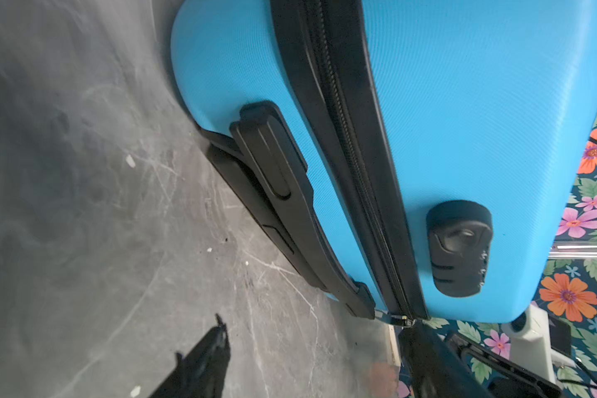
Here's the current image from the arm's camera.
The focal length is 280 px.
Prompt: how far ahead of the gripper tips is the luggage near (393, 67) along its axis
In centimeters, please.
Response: 5.1

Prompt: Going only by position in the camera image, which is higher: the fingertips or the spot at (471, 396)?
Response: the fingertips

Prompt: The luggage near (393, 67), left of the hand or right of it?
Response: right

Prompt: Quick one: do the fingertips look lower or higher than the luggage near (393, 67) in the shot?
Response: lower

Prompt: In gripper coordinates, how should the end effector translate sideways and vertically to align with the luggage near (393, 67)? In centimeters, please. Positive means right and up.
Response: (2.8, 7.7)

